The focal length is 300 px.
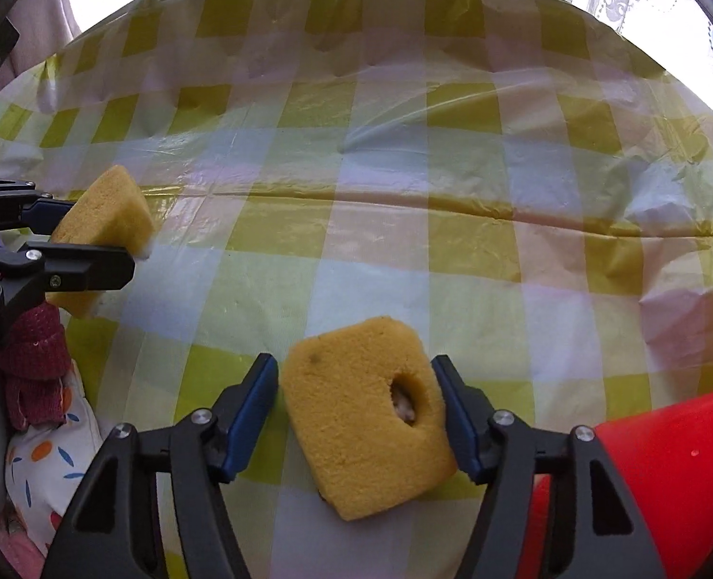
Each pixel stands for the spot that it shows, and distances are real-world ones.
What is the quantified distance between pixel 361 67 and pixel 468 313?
0.699ft

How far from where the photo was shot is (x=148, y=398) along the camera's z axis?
0.365ft

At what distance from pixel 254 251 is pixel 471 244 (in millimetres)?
120

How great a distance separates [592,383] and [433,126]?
0.634 ft

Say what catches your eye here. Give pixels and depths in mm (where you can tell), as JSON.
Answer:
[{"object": "holed sponge", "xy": [367, 417], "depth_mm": 91}, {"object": "red container", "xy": [661, 475]}]

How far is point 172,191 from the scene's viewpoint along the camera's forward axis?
6.89 inches

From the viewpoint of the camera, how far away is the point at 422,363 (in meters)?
0.10

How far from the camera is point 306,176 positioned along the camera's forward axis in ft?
0.58

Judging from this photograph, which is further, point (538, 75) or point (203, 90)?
point (203, 90)

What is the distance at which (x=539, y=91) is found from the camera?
16.1 centimetres

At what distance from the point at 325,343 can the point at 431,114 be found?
0.18 meters

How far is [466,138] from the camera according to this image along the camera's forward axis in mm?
174

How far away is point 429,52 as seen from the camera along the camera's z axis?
0.18m

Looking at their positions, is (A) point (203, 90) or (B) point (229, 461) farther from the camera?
(A) point (203, 90)

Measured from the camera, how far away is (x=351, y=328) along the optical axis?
0.10 m

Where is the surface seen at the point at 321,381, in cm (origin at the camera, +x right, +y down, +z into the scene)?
(-1.2, 3.1, 9.6)

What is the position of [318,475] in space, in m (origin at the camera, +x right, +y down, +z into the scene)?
(-0.012, 0.061, 0.082)

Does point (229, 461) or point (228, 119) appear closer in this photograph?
point (229, 461)
